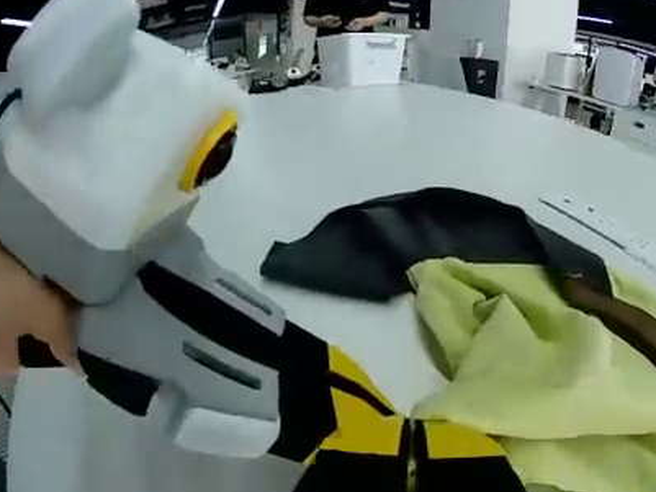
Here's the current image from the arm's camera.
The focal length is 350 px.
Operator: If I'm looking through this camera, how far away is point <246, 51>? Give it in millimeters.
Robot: 5485 millimeters
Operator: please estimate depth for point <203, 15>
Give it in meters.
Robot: 4.859 meters
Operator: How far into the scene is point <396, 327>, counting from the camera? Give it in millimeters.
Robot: 209 millimeters
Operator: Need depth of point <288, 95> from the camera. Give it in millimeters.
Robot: 1176 millimeters
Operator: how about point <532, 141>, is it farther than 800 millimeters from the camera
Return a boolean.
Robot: false
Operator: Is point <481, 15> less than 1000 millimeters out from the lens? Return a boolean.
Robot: false
